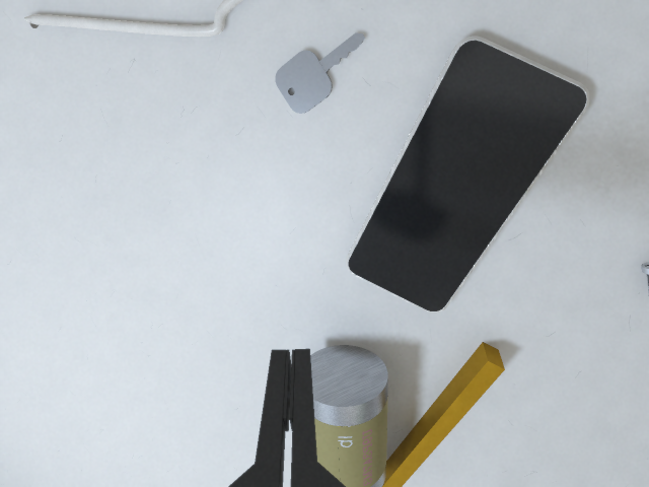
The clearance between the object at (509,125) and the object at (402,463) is 3.7 cm.
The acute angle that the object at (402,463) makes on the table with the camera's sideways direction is 67 degrees.
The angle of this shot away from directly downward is 25 degrees.
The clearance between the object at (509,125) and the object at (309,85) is 4.3 cm.
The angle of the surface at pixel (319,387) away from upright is 0 degrees.
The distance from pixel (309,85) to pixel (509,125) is 10.7 cm.
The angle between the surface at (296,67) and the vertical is 90 degrees.
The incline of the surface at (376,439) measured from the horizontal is 56 degrees.
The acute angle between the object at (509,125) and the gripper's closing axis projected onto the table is 66 degrees.
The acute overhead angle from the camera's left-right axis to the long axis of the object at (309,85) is 34 degrees.
